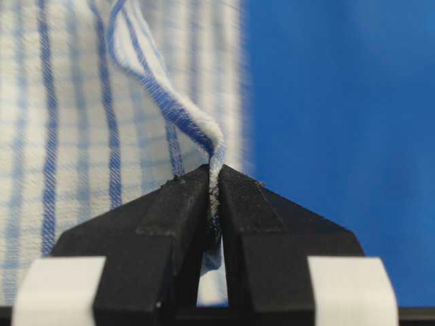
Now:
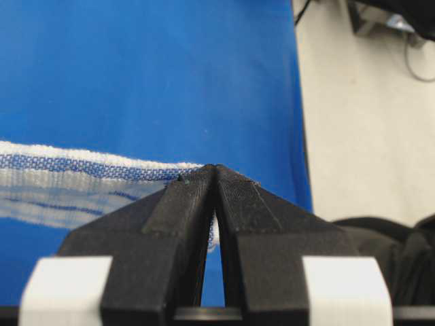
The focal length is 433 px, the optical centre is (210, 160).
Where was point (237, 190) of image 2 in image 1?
on the gripper
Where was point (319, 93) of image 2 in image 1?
out of view
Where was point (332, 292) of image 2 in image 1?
on the gripper
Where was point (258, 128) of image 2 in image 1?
out of view
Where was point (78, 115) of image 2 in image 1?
out of view
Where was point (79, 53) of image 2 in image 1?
out of view
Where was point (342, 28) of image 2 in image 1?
out of view
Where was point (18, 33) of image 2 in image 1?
out of view
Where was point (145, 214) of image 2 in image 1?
on the gripper
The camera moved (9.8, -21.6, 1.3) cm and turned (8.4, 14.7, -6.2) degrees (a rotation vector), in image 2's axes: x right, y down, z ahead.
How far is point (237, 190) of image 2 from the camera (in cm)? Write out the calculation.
In image 1: it moves with the camera, so can't triangulate
Depth: about 12.4 cm
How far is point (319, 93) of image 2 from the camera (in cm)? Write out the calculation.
In image 1: out of view, so can't triangulate
Depth: about 150.5 cm
